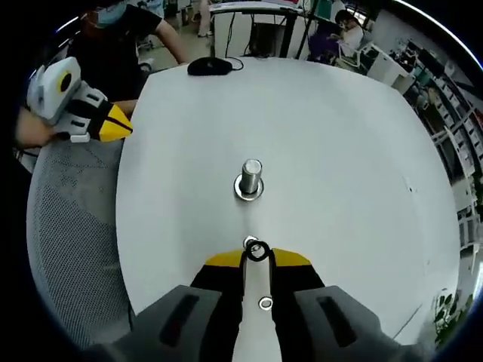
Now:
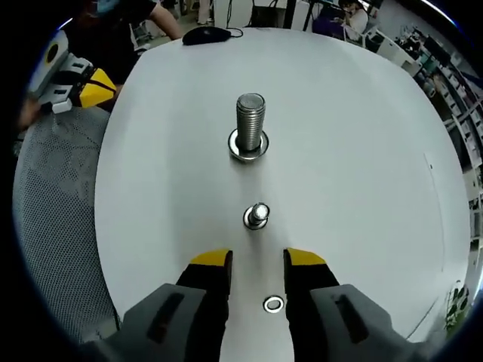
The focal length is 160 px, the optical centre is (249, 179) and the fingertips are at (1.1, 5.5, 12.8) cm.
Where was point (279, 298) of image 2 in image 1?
[269, 298]
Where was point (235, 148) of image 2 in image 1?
[238, 190]
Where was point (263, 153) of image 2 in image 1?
[259, 195]
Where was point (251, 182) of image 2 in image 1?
[250, 216]
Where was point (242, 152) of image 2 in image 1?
[244, 194]
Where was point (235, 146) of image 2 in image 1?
[238, 188]
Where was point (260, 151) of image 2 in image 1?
[257, 194]
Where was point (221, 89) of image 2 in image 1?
[224, 123]
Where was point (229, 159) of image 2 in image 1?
[233, 197]
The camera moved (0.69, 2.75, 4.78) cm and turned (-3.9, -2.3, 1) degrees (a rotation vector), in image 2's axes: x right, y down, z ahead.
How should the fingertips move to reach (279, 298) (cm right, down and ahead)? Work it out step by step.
Match in image 1: (269, 298)
Lens distortion: too large to triangulate
Estimated depth ≈ 10.6 cm
Right of the camera ≈ 2.5 cm
Down from the camera ≈ 10.0 cm
Offset = (right, down, depth) − fingertips = (2.5, 10.0, 10.6) − (1.1, 5.5, 12.8) = (1.4, 4.5, -2.2) cm
Between the fingers? no
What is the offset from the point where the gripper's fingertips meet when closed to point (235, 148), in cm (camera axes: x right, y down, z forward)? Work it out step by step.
Match in image 1: (238, 190)
Lens distortion: small
Without the rotation = (238, 190) rotated by (3.9, 2.3, -1) degrees = (245, 179)
Disparity in y = 179 − 148 = 31 px
Pixels from centre = 179 − 179 = 0 px
Depth = (focal length × move down − pixels from centre × move ahead) ÷ disparity = (160 × 2.75 − 0 × 4.78) ÷ 31 = (440 − 0) ÷ 31 = 440 ÷ 31 = 14.2 cm
Right of the camera ≈ -1.3 cm
Down from the camera ≈ -2.9 cm
Offset = (right, down, depth) − fingertips = (-1.3, -2.9, 14.2) − (1.1, 5.5, 12.8) = (-2.4, -8.4, 1.4) cm
Between the fingers? no
